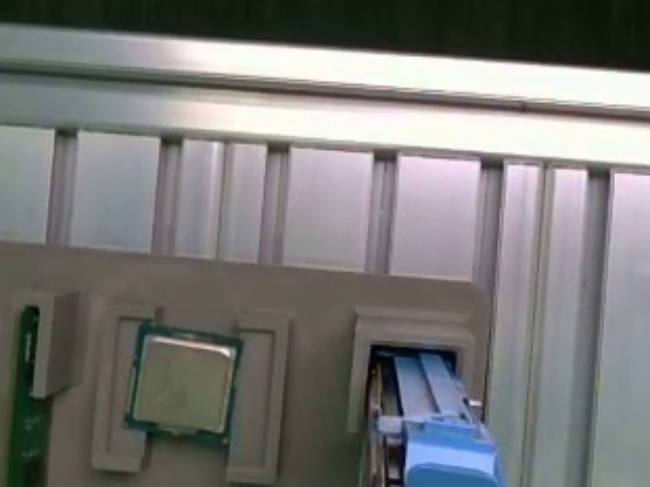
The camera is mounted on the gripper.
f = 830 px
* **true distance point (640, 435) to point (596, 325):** 0.044 m.
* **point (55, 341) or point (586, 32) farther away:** Point (586, 32).
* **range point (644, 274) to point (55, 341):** 0.208 m.
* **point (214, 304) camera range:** 0.299 m.
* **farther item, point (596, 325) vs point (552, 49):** Point (552, 49).
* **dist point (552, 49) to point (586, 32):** 0.052 m.
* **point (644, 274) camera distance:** 0.296 m.
